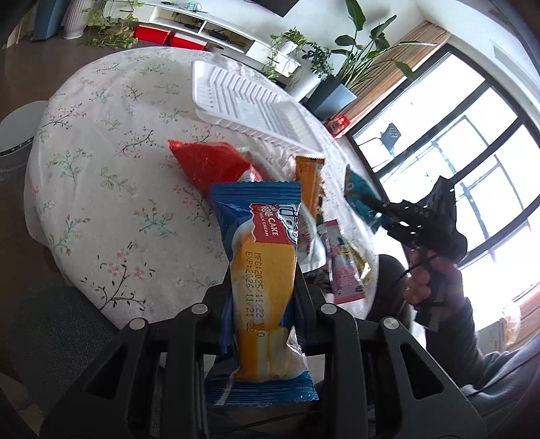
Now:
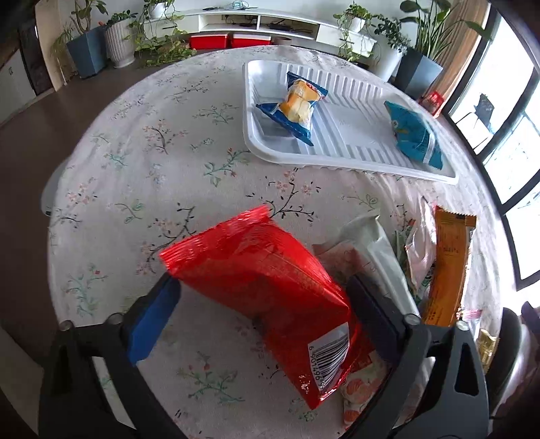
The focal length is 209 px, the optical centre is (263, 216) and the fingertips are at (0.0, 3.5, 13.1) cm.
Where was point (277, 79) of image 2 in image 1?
[209, 76]
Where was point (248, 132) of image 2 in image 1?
[191, 97]
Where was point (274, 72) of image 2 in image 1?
[208, 72]
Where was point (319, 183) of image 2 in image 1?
[224, 135]
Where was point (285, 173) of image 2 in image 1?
[205, 126]
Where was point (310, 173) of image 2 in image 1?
[219, 129]
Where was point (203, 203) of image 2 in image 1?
[158, 129]
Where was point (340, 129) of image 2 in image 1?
[242, 113]
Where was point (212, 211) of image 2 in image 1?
[163, 133]
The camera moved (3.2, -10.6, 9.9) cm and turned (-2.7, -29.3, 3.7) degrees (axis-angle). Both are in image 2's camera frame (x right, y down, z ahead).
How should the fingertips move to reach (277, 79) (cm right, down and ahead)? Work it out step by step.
Same point in image 1: (209, 76)
Lens distortion: too large to triangulate
Depth by eye ≈ 24.7 cm
Right of the camera ≈ 2.0 cm
Down from the camera ≈ -19.3 cm
Offset = (right, down, depth) − fingertips = (2.0, -19.3, 24.7) − (0.0, 3.5, 13.1) = (2.0, -22.8, 11.6) cm
Would closing now pinch that exact spot? no
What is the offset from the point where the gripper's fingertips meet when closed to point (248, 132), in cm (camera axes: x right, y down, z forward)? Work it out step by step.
Same point in image 1: (191, 97)
Lens distortion: too large to triangulate
Depth by eye ≈ 14.9 cm
Right of the camera ≈ -1.2 cm
Down from the camera ≈ -6.4 cm
Offset = (right, down, depth) − fingertips = (-1.2, -6.4, 14.9) − (0.0, 3.5, 13.1) = (-1.2, -9.9, 1.8) cm
Would closing now pinch that exact spot? no
